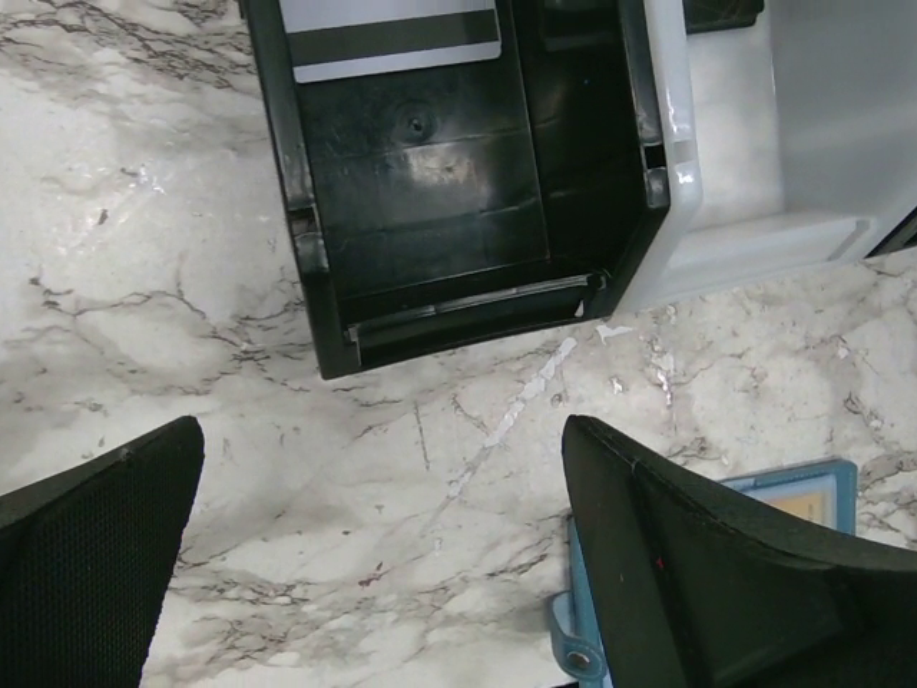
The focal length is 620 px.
Compared with the fingertips, the thin credit card located at (354, 36) sits off to the side by 1.4 cm to the left.
Moving straight along its axis, the tool tip reaches the level of the thin credit card located at (354, 36) after 16.8 cm.
